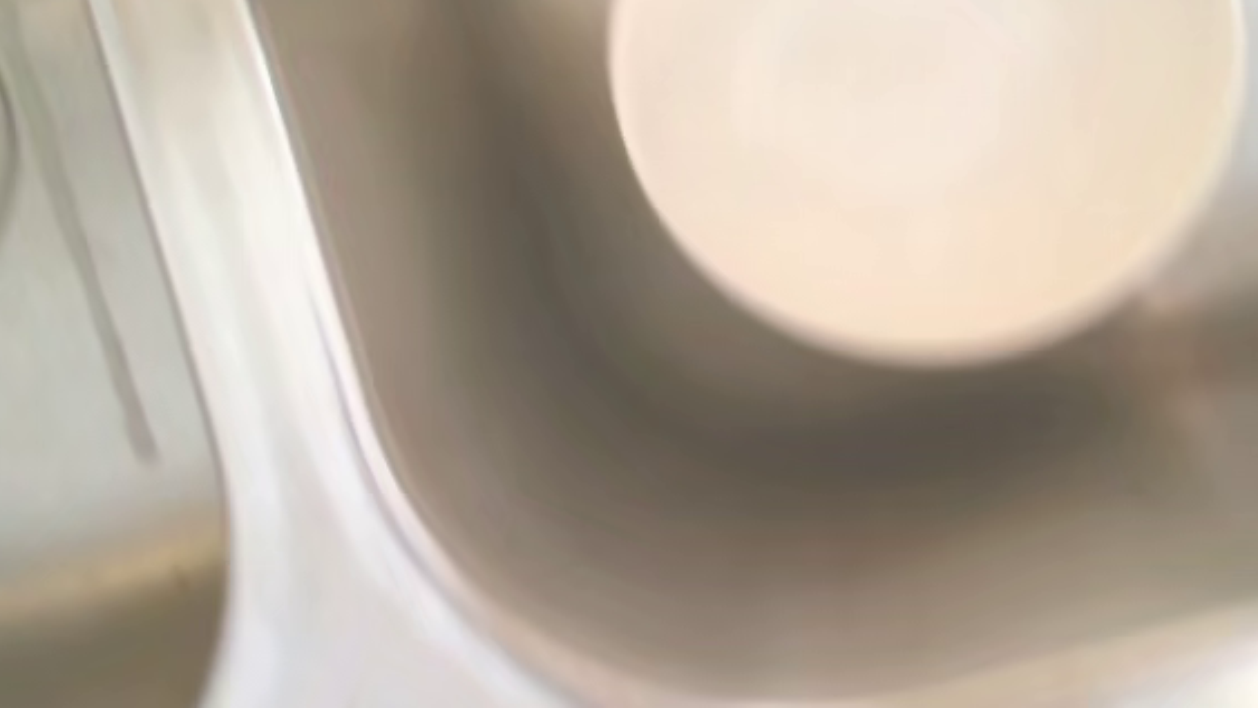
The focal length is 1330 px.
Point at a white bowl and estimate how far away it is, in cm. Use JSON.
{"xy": [930, 39], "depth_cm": 35.6}
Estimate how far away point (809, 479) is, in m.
0.382
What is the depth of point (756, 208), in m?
0.348
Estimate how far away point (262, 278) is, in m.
0.240
